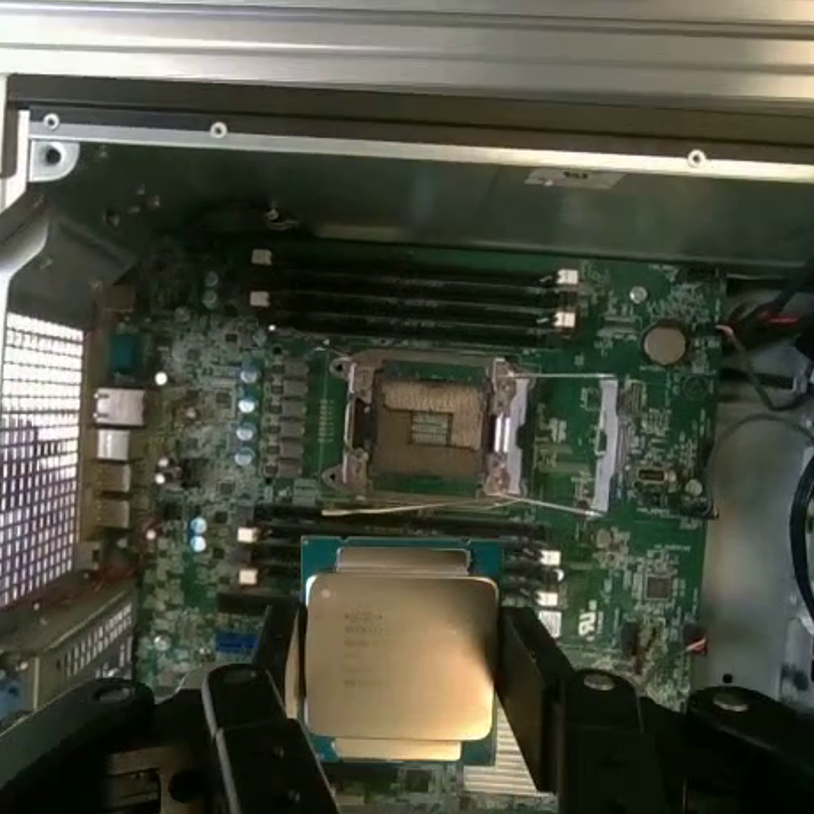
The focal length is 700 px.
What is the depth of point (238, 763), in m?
0.078
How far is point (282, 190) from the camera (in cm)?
28.3
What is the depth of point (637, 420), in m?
0.351
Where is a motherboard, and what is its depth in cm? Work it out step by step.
Location: (305, 386)
Edge pixels: (98, 461), (706, 476)
Apparent size = √((706 - 98)² + (476 - 461)²) = 608 px
Physical size ≈ 30.4 cm
Depth = focal length · physical size / apparent size = 700 · 30.4 / 608 = 35.0 cm
